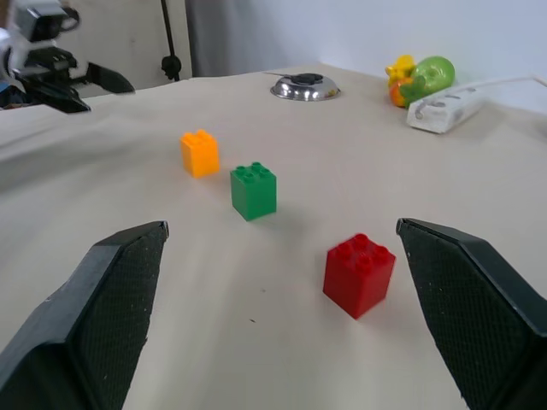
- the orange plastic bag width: No orange plastic bag visible
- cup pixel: Not in the image
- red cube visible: Yes
